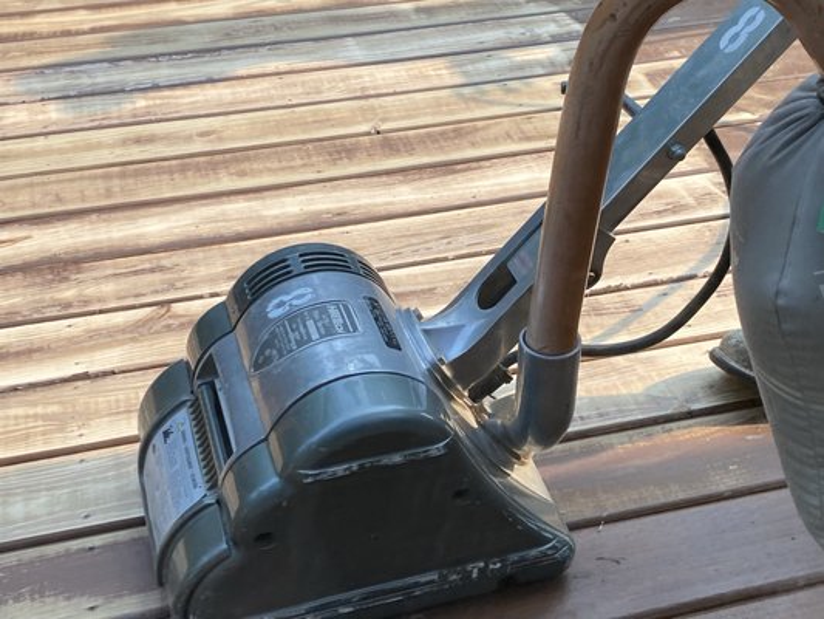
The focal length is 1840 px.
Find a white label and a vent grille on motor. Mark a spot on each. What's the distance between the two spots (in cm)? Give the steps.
White label: at (172, 474), depth ≈ 177.8 cm
Vent grille on motor: at (296, 268), depth ≈ 179.2 cm
Gap in the image plane ≈ 23.2 cm
Depth gap = 179.2 - 177.8 = 1.4 cm
Distance = sqrt(gap in the image plane^2 + depth gap^2) = sqrt(23.2^2 + 1.4^2) = 23.2 cm
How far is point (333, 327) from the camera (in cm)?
170.2
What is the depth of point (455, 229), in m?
2.37
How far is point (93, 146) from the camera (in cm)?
258.0
